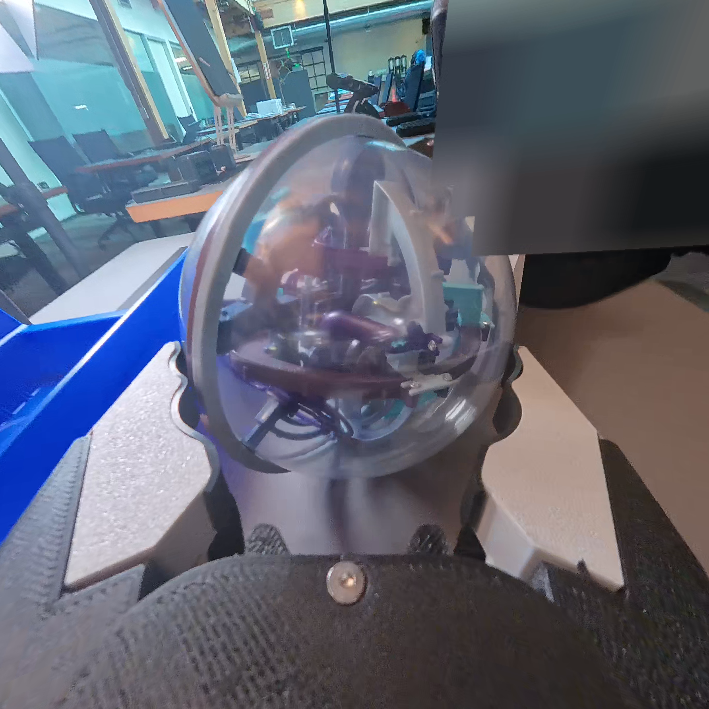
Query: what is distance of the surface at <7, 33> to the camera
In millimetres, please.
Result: 443 mm, roughly.
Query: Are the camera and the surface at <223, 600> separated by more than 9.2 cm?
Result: no
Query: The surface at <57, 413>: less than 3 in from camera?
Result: no
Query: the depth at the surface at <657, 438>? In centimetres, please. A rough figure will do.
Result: I'd estimate 19 cm.
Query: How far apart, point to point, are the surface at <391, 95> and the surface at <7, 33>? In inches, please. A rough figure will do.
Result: About 158 in, straight-line.
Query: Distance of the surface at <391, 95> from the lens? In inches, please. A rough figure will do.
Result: 140 in.
